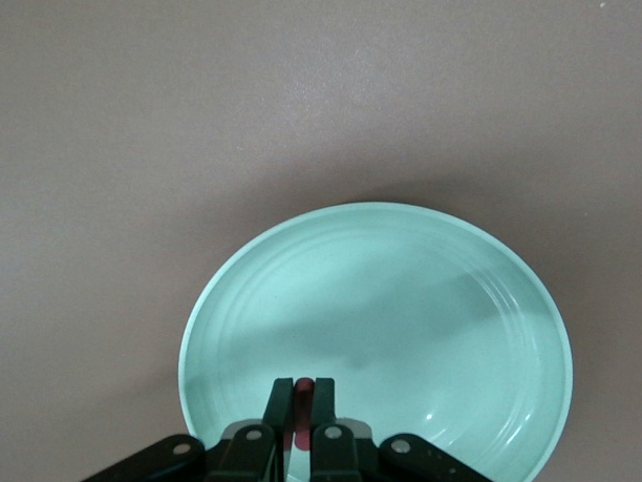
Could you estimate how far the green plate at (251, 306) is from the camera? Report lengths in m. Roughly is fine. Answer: 0.21
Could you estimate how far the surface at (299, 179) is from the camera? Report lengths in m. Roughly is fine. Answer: 0.21
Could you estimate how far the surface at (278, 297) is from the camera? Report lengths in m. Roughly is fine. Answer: 0.21
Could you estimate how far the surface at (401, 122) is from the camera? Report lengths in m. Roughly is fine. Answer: 0.20
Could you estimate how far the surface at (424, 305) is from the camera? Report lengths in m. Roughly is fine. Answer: 0.21
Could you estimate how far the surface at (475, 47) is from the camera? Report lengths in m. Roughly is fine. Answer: 0.19
